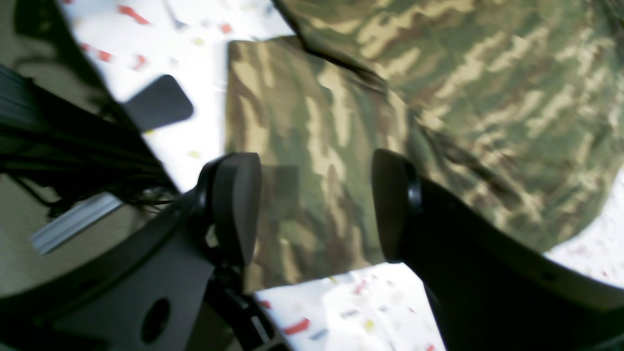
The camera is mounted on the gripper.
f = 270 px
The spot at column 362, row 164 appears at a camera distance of 21.1cm.
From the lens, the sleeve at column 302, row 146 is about 19.8cm away.
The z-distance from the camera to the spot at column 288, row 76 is 19.6cm.
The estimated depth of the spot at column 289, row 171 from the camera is 19.5cm.
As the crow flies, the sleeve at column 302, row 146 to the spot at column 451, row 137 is 14.1cm.
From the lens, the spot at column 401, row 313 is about 21.8cm away.
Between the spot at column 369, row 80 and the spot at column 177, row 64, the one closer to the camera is the spot at column 177, row 64.
